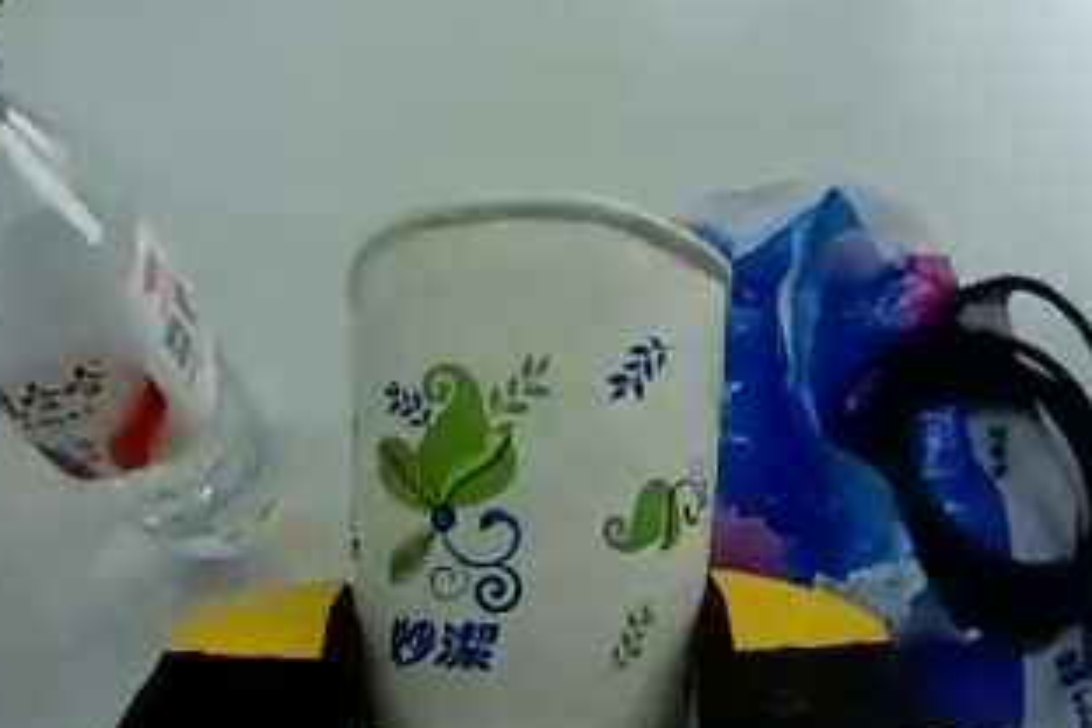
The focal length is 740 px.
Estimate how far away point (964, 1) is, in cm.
41.5
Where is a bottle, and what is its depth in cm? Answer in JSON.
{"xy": [43, 285], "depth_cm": 12.3}
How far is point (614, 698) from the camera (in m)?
0.086
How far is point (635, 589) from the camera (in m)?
0.091
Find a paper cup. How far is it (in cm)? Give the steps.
Pixel: (533, 337)
Opposite edges: (355, 481), (712, 481)
Size in pixels = 712 - 355 = 357 px
Real size ~ 5.3 cm
Distance = focal length * real size / size in pixels = 740 * 5.3 / 357 = 11.0 cm
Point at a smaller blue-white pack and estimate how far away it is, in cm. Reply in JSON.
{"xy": [838, 278], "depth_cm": 21.4}
